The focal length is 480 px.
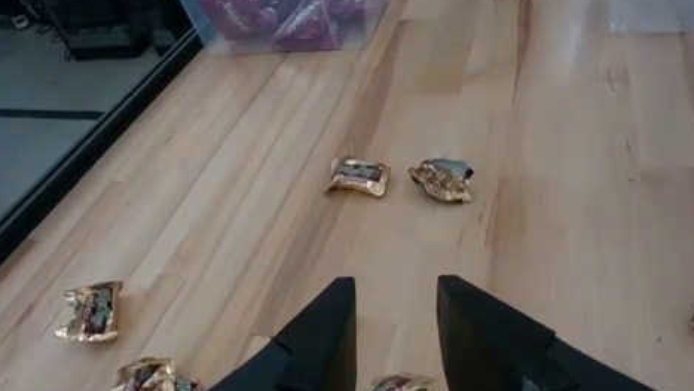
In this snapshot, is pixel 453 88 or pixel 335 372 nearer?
pixel 335 372

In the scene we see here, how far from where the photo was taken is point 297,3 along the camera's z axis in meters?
0.52

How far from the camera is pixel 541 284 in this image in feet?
0.94

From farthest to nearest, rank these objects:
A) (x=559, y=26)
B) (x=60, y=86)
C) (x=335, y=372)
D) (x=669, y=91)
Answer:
1. (x=60, y=86)
2. (x=559, y=26)
3. (x=669, y=91)
4. (x=335, y=372)

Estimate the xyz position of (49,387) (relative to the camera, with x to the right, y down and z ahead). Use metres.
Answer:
(-0.191, 0.123, 0.301)

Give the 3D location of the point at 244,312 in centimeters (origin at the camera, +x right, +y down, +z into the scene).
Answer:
(-6.8, 7.7, 31.4)

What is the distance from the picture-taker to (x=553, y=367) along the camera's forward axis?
0.06m

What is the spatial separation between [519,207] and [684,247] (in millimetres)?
99

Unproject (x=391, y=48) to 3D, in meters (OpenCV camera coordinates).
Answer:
(0.048, -0.159, 0.526)

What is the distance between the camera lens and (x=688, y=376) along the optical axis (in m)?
0.23

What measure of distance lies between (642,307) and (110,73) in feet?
9.45

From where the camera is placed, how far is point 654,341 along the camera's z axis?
0.25 metres

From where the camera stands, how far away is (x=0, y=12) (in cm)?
334.2

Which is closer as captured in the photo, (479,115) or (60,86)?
(479,115)

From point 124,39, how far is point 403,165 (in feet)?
9.04

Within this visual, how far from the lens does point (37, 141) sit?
226.0 cm

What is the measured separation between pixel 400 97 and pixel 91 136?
1.027 feet

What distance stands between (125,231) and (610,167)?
379 millimetres

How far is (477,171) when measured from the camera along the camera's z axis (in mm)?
367

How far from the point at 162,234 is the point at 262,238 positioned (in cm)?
8.9

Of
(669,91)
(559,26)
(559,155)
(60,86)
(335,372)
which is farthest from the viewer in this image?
(60,86)

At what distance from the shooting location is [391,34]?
548 mm

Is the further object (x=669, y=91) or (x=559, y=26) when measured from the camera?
(x=559, y=26)
